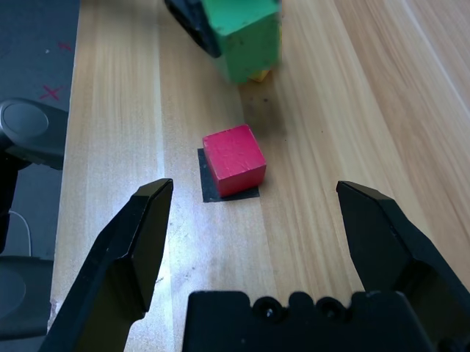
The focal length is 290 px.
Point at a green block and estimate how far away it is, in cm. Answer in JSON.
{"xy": [241, 30], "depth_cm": 16.7}
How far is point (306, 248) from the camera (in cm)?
23.3
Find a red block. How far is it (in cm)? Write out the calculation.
Location: (233, 158)
Edge pixels: (225, 130), (245, 189)
Size in the image = √((245 − 225)² + (189 − 130)²) = 62 px
True size ≈ 5.2 cm
Distance from the camera = focal length × true size / size in the image = 290 × 5.2 / 62 = 24.3 cm
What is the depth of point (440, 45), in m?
0.331
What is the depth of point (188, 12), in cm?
16.8
